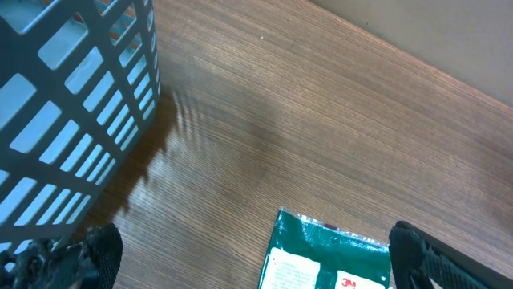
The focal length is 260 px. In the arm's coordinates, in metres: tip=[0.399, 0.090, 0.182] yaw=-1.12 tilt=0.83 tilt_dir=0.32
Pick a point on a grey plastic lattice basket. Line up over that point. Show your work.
Grey plastic lattice basket: at (81, 84)
Where the gripper would land: (228, 242)
Offset right in the image ≈ -0.095 m
Offset up in the image ≈ 0.079 m
Image right, in the arm's axes = (cos(yaw), sin(yaw)) = (cos(-1.12), sin(-1.12)) = (0.436, -0.900)
Image up, in the arm's axes = (-sin(yaw), cos(yaw)) = (0.900, 0.436)
Move = offset right · image right + offset up · image up = -0.095 · (0.436, -0.900) + 0.079 · (0.900, 0.436) = (0.030, 0.120) m
Target = tip + move = (0.399, 0.090) + (0.030, 0.120) = (0.429, 0.210) m
Distance to move = √(0.030² + 0.120²) = 0.124 m
Already lined up (within 0.02 m)? 0.124 ≥ 0.02, so no
